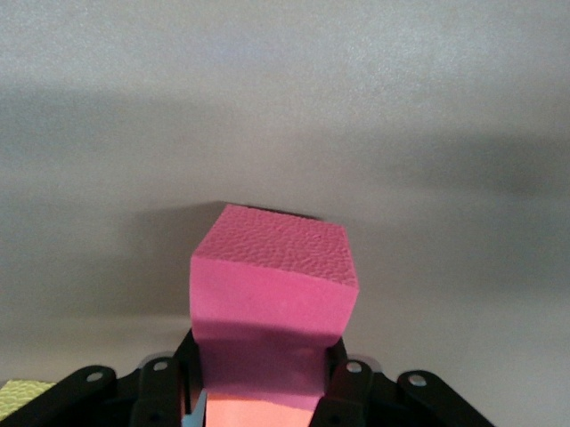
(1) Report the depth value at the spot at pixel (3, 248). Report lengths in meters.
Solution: 0.179 meters
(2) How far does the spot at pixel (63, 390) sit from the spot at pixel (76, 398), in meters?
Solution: 0.007 meters
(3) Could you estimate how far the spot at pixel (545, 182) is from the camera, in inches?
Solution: 7.7 inches
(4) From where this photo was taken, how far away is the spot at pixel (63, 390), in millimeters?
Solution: 100 millimeters
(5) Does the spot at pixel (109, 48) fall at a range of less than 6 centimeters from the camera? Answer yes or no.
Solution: no
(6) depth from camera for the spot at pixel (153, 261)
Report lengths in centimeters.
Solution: 19.0 centimeters
